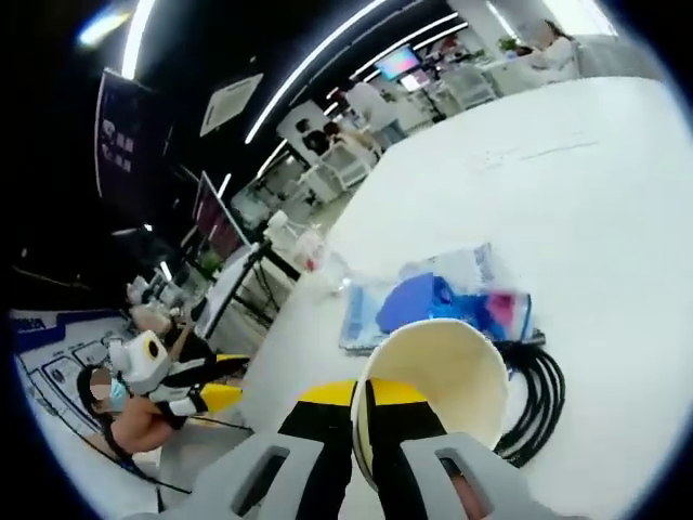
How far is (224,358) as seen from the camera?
0.858 feet

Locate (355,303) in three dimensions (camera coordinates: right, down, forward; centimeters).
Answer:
(-0.3, 4.9, 32.2)

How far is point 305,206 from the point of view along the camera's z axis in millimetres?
4466

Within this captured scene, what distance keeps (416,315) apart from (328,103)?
5.370 m

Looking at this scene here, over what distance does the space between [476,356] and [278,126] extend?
18.587ft

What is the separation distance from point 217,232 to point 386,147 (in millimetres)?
2759

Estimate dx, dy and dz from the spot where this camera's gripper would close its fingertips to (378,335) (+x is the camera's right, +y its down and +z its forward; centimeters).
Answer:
(1.5, 2.7, 15.0)

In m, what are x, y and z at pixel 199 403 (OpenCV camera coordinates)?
(-0.173, 0.147, 0.174)

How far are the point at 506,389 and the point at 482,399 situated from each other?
0.016 metres

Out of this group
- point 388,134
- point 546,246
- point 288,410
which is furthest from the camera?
point 388,134

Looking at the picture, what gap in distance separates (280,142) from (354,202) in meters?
4.925

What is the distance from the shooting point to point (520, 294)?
0.534 ft

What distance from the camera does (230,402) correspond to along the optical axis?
0.622 feet

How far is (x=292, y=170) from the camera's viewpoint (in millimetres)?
4812

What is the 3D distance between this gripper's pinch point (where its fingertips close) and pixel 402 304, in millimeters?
158

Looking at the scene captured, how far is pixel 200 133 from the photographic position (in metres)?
2.236

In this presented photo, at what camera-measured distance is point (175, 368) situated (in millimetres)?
228

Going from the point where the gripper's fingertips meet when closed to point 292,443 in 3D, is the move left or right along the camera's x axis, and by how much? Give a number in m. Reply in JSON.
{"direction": "left", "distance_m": 0.030}

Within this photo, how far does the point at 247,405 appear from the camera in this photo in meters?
0.366

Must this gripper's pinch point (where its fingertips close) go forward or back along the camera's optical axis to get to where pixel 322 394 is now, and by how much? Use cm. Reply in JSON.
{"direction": "back", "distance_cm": 4.5}

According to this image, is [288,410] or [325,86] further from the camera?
[325,86]

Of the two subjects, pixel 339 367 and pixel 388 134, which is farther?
pixel 388 134

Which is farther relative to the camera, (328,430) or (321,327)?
(321,327)

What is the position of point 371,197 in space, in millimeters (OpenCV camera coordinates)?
(43, -216, 661)

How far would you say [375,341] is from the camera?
0.892ft

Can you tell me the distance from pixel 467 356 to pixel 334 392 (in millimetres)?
70

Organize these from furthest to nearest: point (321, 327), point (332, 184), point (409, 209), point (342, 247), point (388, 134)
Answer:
point (332, 184) → point (388, 134) → point (342, 247) → point (409, 209) → point (321, 327)
